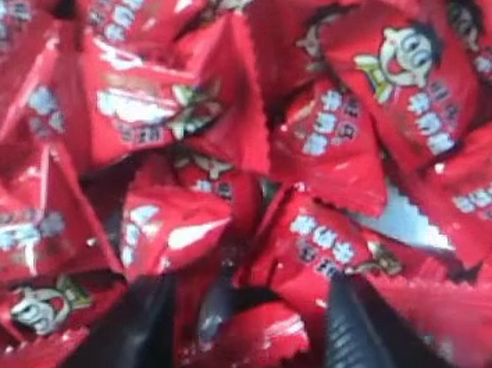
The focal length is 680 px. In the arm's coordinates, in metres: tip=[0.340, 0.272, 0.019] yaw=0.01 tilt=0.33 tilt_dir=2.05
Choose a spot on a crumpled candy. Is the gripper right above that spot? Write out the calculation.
Crumpled candy: at (252, 325)
Spot straight below the gripper: (257, 306)
Gap right in the picture ~ -0.001 m
Gap up in the picture ~ -0.004 m
Picture right, in the arm's axes = (cos(yaw), sin(yaw)) = (cos(0.01), sin(0.01)) = (1.000, 0.010)
Picture up, in the arm's axes = (-sin(yaw), cos(yaw)) = (-0.010, 1.000)
Move = gap right * picture right + gap up * picture up = -0.001 * (1.000, 0.010) + (-0.004) * (-0.010, 1.000) = (-0.001, -0.004) m
New position = tip + move = (0.340, 0.272) + (-0.001, -0.004) = (0.339, 0.268) m
Length of the move = sqrt((-0.001)**2 + (-0.004)**2) = 0.004 m
Lined up (within 0.02 m)? 0.004 < 0.02, so yes
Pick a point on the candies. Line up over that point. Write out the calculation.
Candies: at (173, 102)
Spot straight below the gripper: (257, 306)
Gap right in the picture ~ -0.016 m
Gap up in the picture ~ 0.038 m
Picture right, in the arm's axes = (cos(yaw), sin(yaw)) = (cos(0.01), sin(0.01)) = (1.000, 0.010)
Picture up, in the arm's axes = (-sin(yaw), cos(yaw)) = (-0.010, 1.000)
Move = gap right * picture right + gap up * picture up = -0.016 * (1.000, 0.010) + 0.038 * (-0.010, 1.000) = (-0.016, 0.038) m
New position = tip + move = (0.340, 0.272) + (-0.016, 0.038) = (0.324, 0.310) m
Length of the move = sqrt((-0.016)**2 + 0.038**2) = 0.041 m
Lined up before moving (within 0.02 m)? 0.041 >= 0.02, so no
